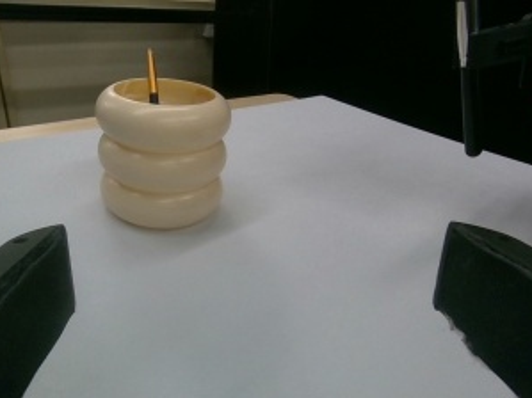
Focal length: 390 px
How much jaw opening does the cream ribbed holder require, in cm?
Around 9.6 cm, I'd say.
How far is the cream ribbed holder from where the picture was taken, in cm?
26.6 cm or so.
